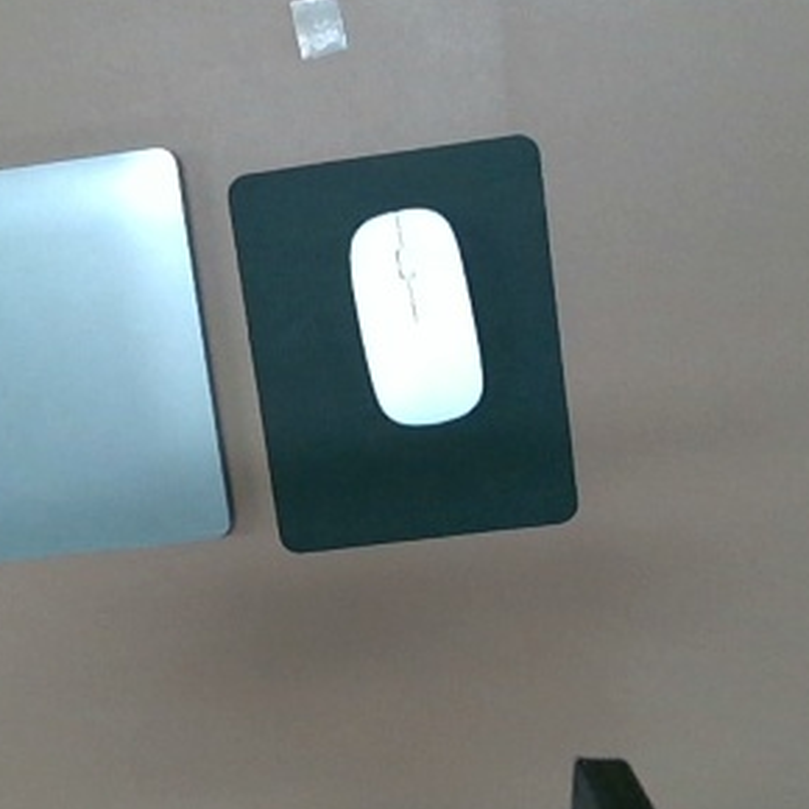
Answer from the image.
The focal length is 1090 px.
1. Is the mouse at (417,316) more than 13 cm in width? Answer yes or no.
No.
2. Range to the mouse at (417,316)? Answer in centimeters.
57.6
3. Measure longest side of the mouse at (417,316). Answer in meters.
0.113
